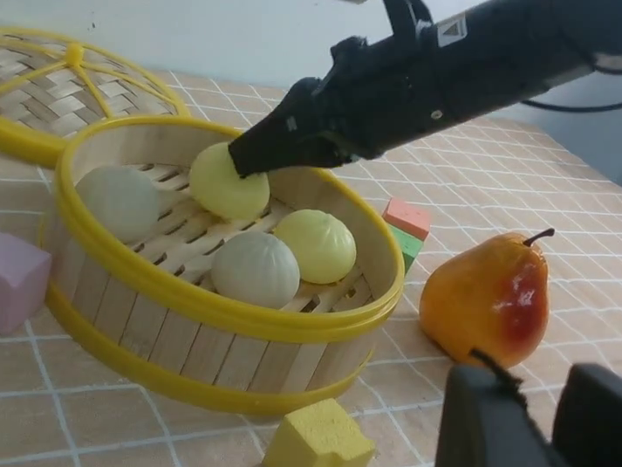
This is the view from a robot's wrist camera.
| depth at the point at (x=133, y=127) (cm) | 52.9 |
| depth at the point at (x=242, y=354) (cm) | 40.1 |
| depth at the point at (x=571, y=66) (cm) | 40.1 |
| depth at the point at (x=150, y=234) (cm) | 48.5 |
